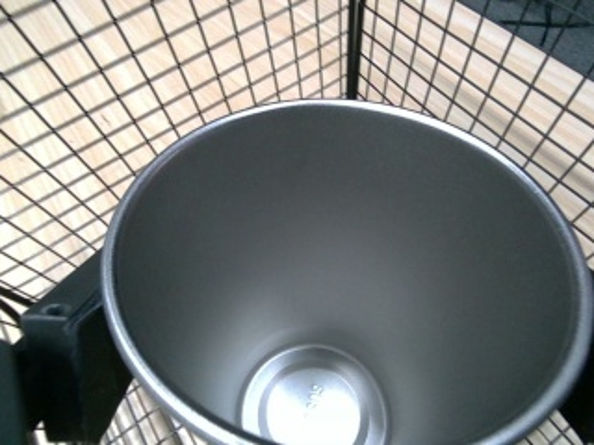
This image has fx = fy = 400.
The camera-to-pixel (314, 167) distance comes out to 10.0 cm.
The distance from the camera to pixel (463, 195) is 9.0 cm.
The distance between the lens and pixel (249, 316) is 12.0 cm.
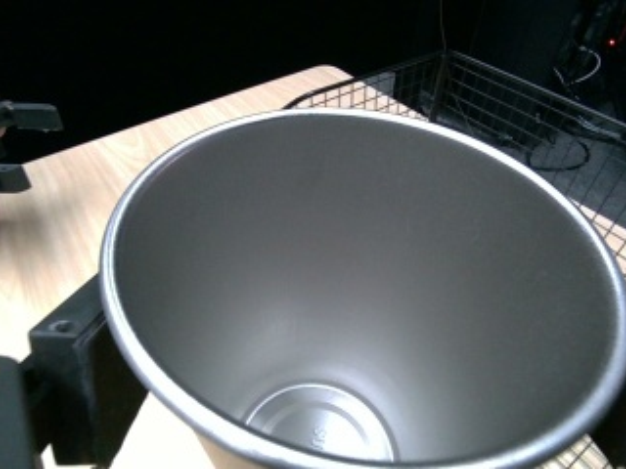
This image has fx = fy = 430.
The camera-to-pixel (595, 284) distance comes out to 7.1 cm.
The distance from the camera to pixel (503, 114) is 160.3 cm.
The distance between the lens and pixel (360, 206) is 11.1 cm.
